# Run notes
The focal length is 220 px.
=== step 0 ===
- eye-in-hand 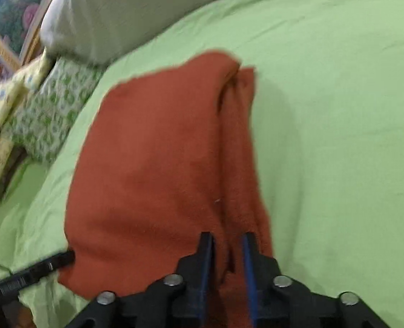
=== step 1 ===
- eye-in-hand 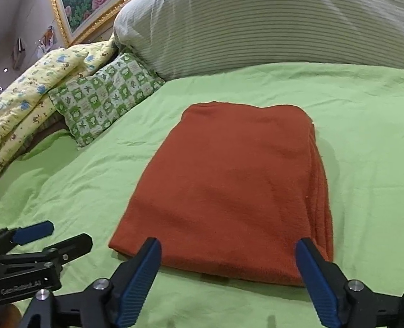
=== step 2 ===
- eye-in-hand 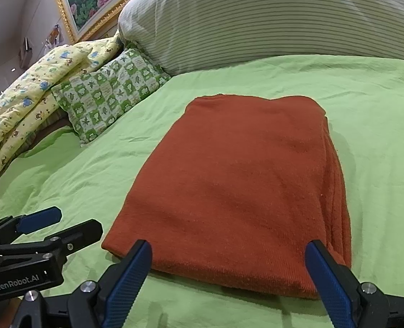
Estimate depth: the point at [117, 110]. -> About 0.624 m
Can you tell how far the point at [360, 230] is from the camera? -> About 0.150 m
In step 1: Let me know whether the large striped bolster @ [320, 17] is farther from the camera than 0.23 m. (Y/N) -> Y
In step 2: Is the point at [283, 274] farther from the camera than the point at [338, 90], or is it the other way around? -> The point at [338, 90]
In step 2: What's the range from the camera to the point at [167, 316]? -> About 0.144 m
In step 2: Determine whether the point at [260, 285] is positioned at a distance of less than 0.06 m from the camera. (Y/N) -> N
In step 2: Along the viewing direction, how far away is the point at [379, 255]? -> About 0.125 m
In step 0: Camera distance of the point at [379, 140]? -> About 0.110 m
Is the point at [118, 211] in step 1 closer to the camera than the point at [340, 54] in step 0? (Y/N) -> N
